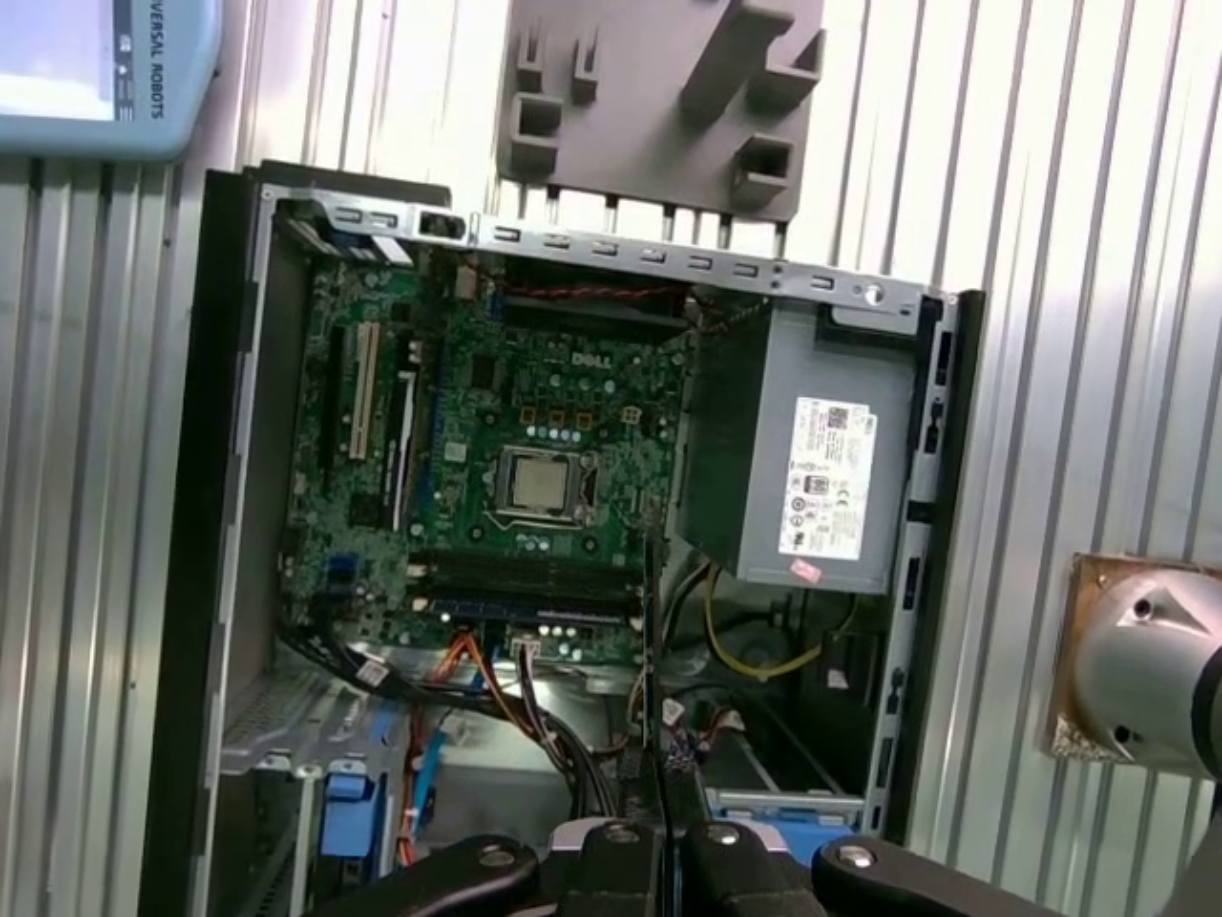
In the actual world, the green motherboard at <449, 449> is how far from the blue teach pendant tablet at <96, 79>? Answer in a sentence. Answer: It comes to 11.8 inches.
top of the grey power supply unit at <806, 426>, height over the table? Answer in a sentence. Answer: It reaches 6.5 inches.
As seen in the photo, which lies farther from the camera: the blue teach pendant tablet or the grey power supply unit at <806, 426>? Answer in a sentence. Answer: That would be the blue teach pendant tablet.
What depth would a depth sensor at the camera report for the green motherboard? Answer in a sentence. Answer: The green motherboard sits about 19.4 inches away.
